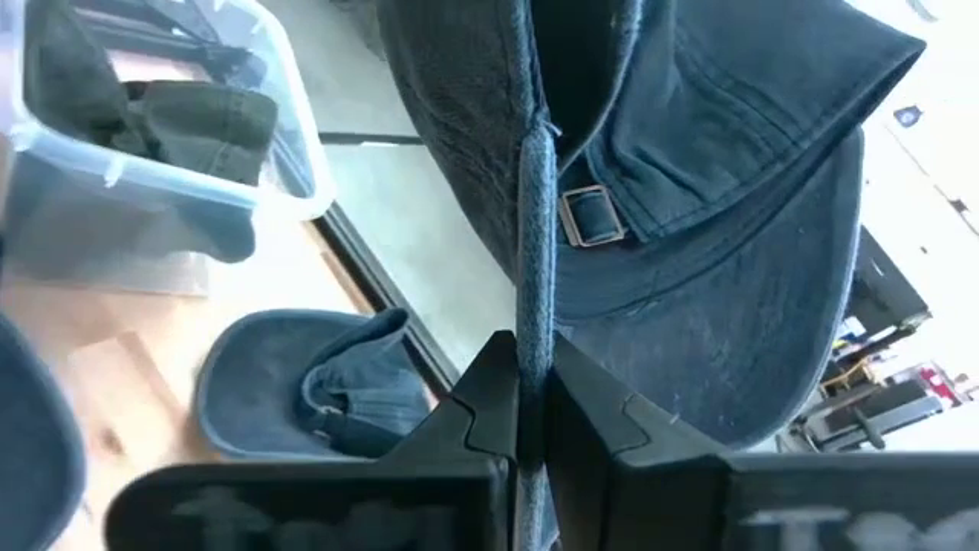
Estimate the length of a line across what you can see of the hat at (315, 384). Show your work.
Real span ≈ 20.0 cm
Edges: (199, 384), (422, 384)
Apparent span = 422 - 199 = 223 px
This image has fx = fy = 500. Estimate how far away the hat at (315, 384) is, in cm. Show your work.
Distance from the camera = focal length * real span / apparent span = 500 * 20.0 / 223 = 44.8 cm
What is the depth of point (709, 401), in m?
0.172
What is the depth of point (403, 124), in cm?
286.8
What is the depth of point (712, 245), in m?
0.177
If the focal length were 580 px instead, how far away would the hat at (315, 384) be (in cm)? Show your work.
Distance from the camera = focal length * real span / apparent span = 580 * 20.0 / 223 = 52.0 cm
